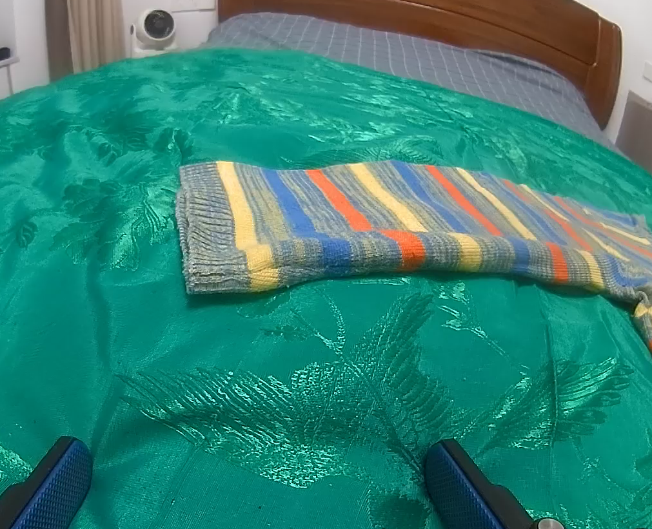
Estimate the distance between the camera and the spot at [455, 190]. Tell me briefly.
Approximately 9.1 in.

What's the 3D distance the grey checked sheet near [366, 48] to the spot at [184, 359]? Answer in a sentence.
It's about 52.9 in.

